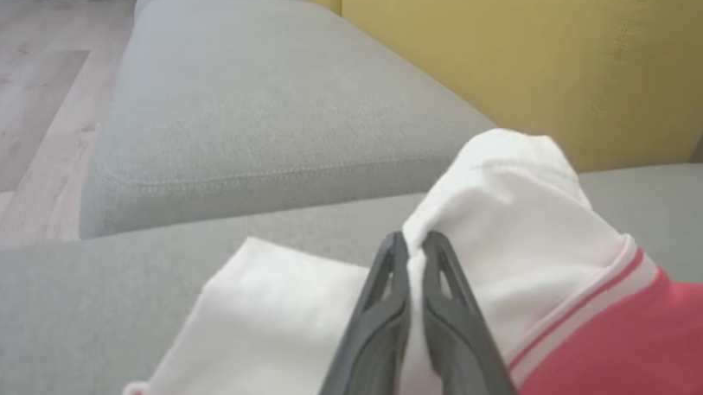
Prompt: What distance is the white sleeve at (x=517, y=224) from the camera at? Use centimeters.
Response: Around 11.7 centimeters.

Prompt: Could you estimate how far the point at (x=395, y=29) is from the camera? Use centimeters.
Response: I'd estimate 106.5 centimeters.

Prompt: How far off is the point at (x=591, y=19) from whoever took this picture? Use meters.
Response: The point at (x=591, y=19) sits about 0.520 meters away.

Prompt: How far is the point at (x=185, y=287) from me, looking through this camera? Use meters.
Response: I'd say 0.269 meters.

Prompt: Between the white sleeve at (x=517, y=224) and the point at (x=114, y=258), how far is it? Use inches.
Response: That's roughly 10.8 inches.

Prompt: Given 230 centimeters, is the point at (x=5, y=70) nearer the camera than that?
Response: yes

